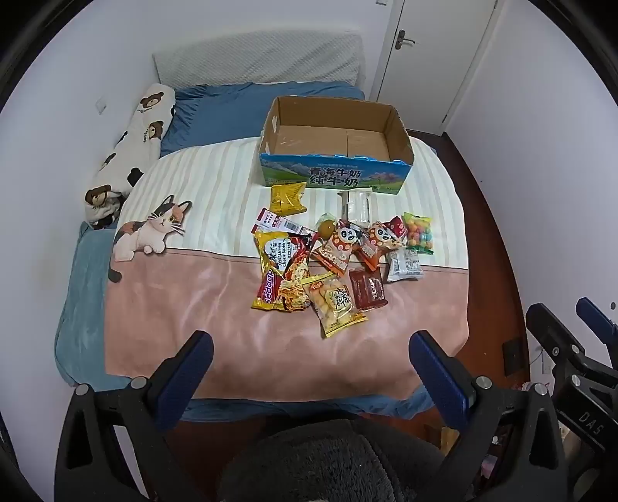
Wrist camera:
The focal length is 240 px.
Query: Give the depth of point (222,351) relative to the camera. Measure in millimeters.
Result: 326 millimeters
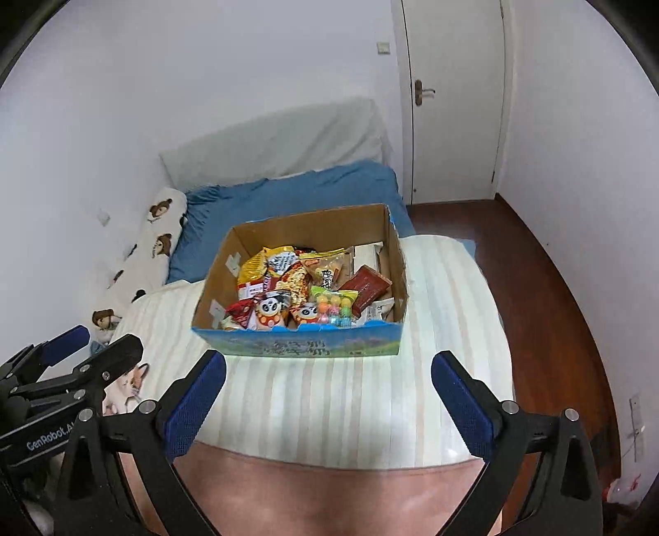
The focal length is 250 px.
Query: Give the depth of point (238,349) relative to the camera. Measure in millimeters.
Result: 408 millimeters
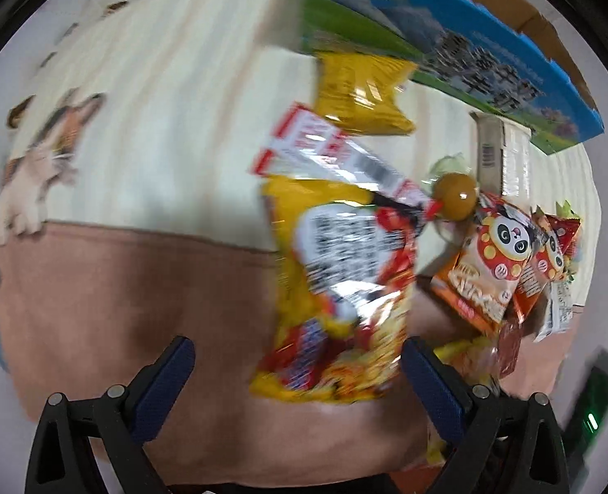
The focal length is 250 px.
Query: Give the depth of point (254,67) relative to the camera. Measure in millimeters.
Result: 172 millimeters
